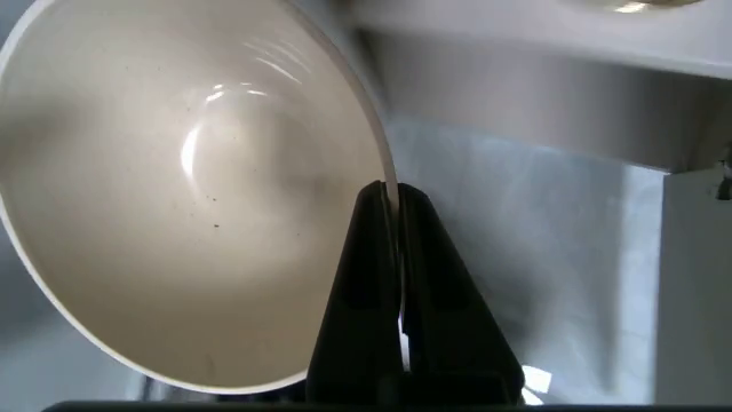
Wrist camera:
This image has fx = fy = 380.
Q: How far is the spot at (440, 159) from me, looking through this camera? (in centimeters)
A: About 70 cm.
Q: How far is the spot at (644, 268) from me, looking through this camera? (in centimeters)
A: About 64 cm.
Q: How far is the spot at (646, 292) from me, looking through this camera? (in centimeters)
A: About 64 cm.
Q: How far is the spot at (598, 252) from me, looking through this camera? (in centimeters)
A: About 66 cm.
